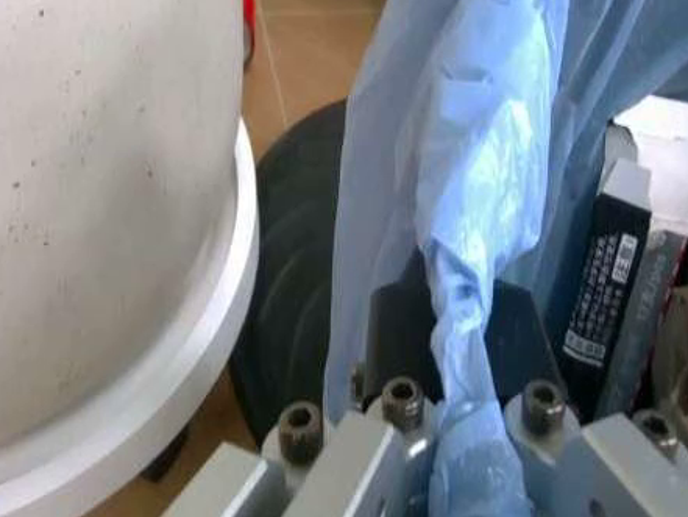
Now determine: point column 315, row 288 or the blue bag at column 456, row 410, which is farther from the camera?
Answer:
point column 315, row 288
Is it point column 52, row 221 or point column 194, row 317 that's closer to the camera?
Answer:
point column 52, row 221
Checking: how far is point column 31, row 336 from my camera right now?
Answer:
around 23.5 centimetres
